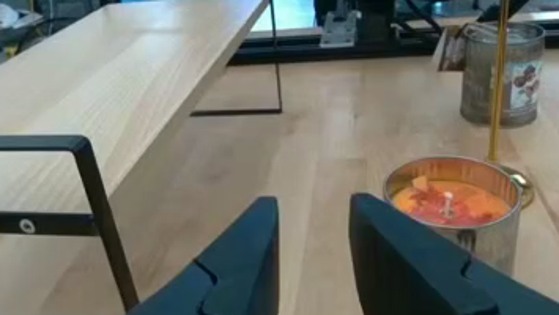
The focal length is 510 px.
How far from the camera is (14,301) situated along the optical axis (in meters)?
0.383

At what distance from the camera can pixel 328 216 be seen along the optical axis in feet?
1.428

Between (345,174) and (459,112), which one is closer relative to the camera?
(345,174)

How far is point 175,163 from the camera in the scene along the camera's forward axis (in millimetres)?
539

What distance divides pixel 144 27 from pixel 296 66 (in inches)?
12.22

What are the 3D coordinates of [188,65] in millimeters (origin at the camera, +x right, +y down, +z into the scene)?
(-66, -67, 363)

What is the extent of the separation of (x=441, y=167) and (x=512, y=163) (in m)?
0.183

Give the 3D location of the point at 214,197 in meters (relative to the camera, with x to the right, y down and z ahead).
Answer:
(-0.060, 0.037, 0.476)

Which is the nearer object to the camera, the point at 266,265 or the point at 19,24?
the point at 266,265

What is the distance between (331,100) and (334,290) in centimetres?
31.6

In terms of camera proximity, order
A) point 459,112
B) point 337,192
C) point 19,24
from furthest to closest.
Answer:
point 19,24, point 459,112, point 337,192

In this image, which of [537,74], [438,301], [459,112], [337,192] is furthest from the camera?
[459,112]

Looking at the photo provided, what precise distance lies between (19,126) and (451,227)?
254mm

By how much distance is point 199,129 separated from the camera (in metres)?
0.601

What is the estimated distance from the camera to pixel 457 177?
32.5 centimetres

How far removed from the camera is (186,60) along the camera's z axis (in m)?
0.375

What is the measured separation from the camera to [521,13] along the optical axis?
0.845m

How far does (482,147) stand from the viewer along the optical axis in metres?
0.501

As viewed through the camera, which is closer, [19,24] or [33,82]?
[33,82]

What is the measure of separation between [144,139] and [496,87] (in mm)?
318

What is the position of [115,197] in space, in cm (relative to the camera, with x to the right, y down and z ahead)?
(-7.3, 1.8, 22.5)

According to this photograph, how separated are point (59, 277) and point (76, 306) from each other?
4.1cm

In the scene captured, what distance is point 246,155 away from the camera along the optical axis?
0.537 metres
